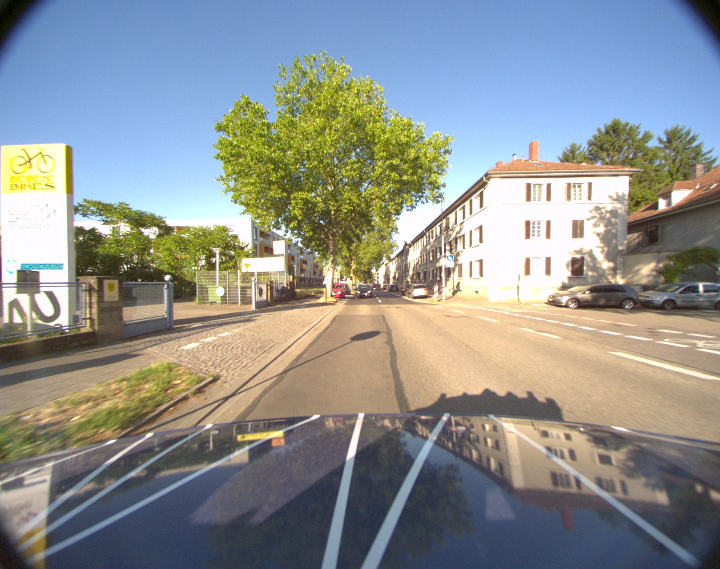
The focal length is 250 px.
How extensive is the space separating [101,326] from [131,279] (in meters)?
25.1

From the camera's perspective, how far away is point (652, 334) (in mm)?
7953

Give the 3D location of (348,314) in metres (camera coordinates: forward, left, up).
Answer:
(13.18, 0.68, -1.43)

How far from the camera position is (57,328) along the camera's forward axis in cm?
537

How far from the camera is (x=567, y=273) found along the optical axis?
1935 cm

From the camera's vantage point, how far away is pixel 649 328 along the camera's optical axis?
875cm

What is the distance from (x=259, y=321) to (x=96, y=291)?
17.2 feet

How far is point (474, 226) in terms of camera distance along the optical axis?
882 inches

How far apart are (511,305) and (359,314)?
11384mm

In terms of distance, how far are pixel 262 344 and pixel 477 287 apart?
19717 mm

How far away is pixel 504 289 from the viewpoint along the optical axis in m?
19.4

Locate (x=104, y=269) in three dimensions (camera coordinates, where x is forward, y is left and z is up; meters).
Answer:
(24.38, 24.76, 1.70)

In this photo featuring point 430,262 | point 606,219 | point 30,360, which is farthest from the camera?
point 430,262

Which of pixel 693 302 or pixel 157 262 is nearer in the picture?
pixel 693 302

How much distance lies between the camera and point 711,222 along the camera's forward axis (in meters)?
17.9

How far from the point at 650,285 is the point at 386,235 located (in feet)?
112

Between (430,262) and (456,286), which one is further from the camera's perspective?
(430,262)

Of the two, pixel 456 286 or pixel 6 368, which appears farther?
pixel 456 286

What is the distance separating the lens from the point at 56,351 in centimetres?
519

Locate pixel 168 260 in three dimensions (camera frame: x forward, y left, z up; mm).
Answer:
(21917, 16742, 2300)

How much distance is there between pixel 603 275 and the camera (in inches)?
760

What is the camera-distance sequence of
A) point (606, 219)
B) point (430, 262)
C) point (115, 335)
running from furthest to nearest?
point (430, 262)
point (606, 219)
point (115, 335)

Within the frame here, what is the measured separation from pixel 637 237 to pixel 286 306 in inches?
1275
